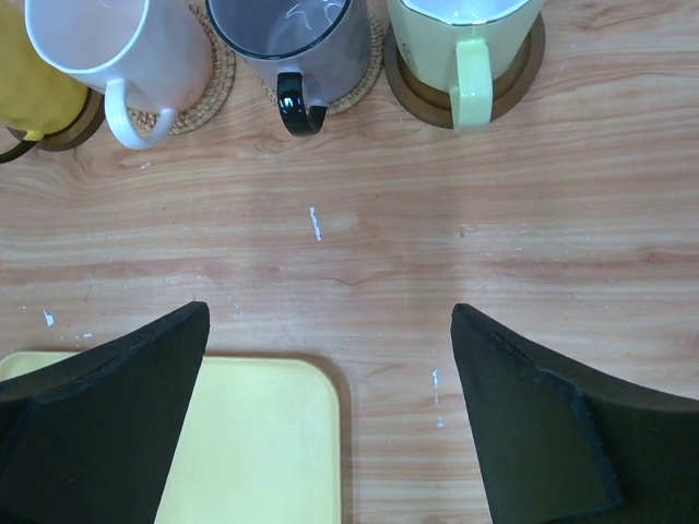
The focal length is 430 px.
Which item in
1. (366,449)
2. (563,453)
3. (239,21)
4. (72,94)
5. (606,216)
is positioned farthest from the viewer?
(72,94)

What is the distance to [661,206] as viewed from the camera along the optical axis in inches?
10.89

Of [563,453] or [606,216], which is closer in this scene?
[563,453]

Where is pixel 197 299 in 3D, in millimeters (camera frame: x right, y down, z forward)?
(-120, 32, 339)

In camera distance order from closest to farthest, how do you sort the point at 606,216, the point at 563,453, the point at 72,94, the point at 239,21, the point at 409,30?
1. the point at 563,453
2. the point at 409,30
3. the point at 239,21
4. the point at 606,216
5. the point at 72,94

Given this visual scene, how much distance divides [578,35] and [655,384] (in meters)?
0.241

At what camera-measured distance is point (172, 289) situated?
34.4 centimetres

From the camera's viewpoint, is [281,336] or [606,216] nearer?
[606,216]

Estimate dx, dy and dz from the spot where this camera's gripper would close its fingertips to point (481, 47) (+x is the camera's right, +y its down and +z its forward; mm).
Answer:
(70, -119, 49)

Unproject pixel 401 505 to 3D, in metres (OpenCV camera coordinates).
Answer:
(0.039, 0.177, 0.303)

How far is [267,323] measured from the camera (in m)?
0.327

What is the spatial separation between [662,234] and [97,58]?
399mm

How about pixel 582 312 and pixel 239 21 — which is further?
pixel 582 312

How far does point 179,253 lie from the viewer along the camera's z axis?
34.4 centimetres

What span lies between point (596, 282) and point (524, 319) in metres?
0.053

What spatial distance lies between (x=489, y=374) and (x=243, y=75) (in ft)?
1.021

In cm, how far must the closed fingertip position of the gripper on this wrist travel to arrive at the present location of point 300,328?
17.8

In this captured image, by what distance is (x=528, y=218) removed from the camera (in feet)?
0.960

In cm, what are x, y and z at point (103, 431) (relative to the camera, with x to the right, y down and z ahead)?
(-5.0, 3.5, 8.6)

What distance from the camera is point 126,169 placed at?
356mm

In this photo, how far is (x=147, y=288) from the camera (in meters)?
0.348

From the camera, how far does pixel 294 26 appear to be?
31.5cm

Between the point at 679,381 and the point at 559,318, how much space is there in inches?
3.22

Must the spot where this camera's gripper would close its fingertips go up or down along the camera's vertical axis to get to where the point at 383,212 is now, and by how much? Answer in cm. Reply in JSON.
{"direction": "up", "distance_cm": 5.4}

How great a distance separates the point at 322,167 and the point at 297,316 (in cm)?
11.4

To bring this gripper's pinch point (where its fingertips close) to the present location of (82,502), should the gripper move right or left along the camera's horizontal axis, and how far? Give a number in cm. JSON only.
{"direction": "left", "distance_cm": 4.4}

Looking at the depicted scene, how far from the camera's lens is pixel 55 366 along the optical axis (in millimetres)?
90
